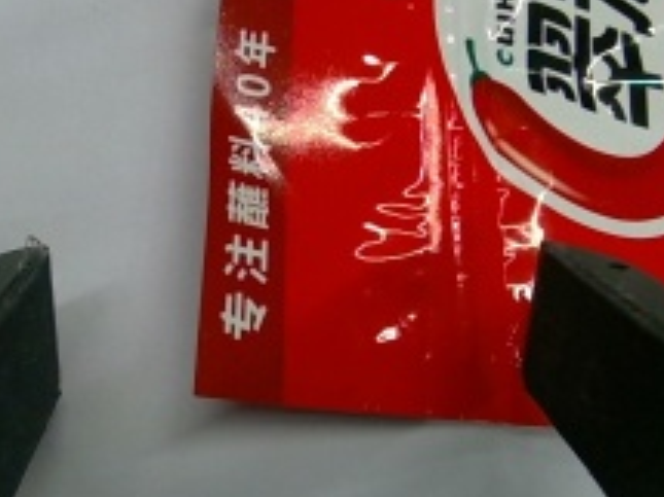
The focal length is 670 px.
what is distance of the red packet near x=430, y=186 to the camera
A rough figure will do. Spell it out.
five inches
Give the depth of point x=640, y=362 relative to the camera. A rough figure will do. Spell it out.
three inches
Estimate depth: the glossy red foil sachet near x=495, y=140. A rough figure will do. Spell it out.
five inches
Which lies at a shorter distance from the camera: point x=248, y=483 or point x=569, y=112?
point x=248, y=483
What is the depth value of point x=270, y=155? A rough figure will do. Spell it out.
four inches
So how far away from us is point x=551, y=381 in this picture? A rough figure will do. Spell it out.
four inches
